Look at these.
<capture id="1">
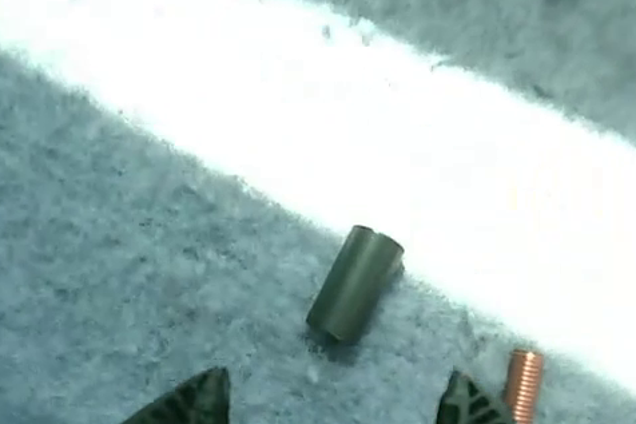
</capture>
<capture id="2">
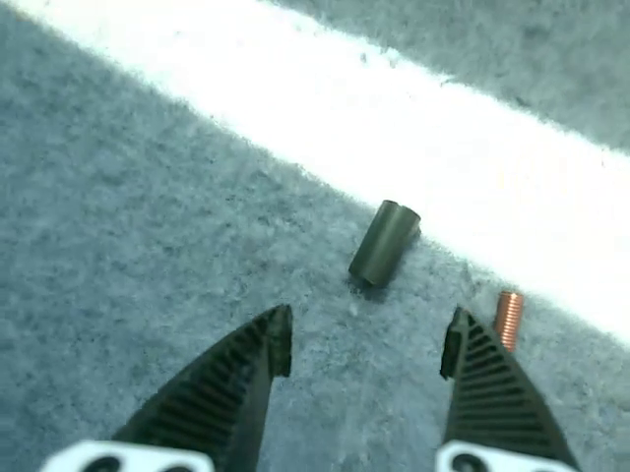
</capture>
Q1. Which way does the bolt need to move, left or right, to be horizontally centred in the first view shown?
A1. left

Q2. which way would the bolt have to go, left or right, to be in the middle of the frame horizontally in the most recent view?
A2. left

